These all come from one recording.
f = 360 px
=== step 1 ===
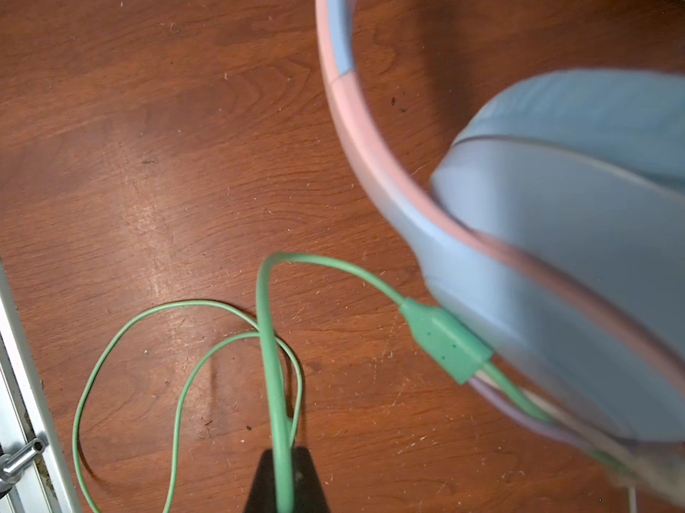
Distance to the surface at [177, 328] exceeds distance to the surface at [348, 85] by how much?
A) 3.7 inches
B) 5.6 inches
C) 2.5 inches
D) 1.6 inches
B)
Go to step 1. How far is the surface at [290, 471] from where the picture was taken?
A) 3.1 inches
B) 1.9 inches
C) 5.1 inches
A)
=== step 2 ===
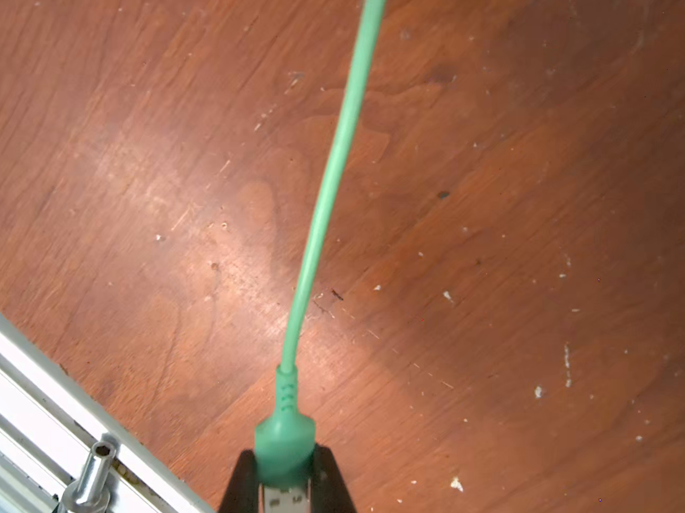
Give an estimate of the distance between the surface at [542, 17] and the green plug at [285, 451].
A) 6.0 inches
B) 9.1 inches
A)
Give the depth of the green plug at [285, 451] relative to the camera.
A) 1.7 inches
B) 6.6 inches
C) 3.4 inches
C)
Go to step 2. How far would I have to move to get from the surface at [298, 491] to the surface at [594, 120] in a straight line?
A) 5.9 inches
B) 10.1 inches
A)
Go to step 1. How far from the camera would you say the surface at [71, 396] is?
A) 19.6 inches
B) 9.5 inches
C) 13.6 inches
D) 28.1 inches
B)
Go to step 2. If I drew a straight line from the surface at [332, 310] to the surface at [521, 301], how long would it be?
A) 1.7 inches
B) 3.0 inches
B)
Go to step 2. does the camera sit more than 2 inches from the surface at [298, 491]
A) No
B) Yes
B)
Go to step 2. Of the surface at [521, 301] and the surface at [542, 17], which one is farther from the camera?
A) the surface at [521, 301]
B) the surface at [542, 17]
A)
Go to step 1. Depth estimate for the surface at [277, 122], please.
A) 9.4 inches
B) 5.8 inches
A)
